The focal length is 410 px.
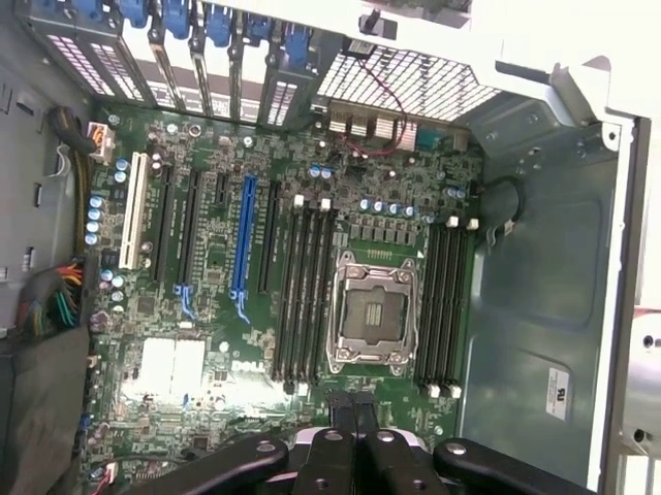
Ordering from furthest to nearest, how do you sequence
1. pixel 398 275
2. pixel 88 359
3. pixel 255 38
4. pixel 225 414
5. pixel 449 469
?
pixel 398 275, pixel 225 414, pixel 88 359, pixel 255 38, pixel 449 469

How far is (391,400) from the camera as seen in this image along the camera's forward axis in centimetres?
35.5

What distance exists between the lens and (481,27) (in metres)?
0.400

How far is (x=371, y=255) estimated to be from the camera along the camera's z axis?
0.349 meters

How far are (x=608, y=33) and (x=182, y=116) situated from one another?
17.73 inches

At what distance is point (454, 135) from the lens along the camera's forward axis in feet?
1.126

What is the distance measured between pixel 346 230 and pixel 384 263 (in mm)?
44

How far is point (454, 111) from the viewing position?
0.303m

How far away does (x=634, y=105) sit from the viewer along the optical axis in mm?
229

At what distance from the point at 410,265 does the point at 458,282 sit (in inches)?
1.84

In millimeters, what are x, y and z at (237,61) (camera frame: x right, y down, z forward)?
(-51, -105, 223)

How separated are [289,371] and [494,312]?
0.177m

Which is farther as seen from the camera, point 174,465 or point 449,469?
point 174,465

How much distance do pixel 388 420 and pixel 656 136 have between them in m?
0.282

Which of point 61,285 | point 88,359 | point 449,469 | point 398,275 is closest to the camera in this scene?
point 449,469

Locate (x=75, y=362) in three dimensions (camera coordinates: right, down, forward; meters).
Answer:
(-0.163, 0.071, 0.258)

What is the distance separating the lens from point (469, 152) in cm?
37.1

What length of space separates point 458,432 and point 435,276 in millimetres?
143

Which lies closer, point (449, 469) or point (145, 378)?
point (449, 469)

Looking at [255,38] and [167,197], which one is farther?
[167,197]

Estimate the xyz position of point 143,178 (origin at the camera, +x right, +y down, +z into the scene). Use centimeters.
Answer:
(-13.8, -5.4, 29.9)

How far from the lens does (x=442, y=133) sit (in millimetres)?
347

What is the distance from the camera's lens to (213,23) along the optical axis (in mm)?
205
